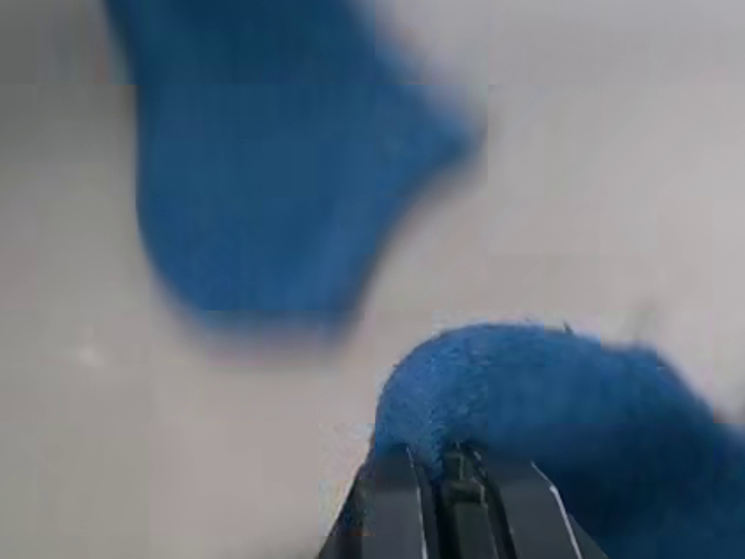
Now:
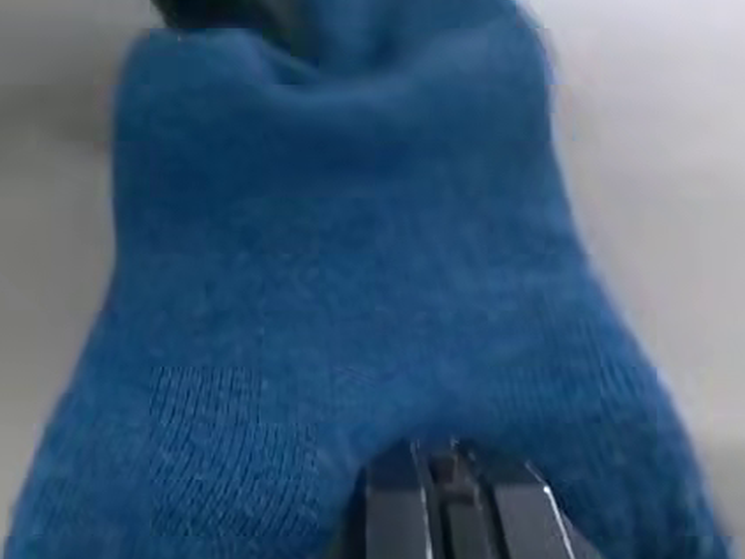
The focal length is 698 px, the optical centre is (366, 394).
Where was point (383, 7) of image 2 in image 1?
out of view
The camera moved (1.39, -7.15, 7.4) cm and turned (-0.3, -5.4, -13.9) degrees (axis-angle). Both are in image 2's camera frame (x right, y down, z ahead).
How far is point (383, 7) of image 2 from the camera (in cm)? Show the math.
Match in image 1: out of view, so can't triangulate
Estimated depth ~ 14.4 cm
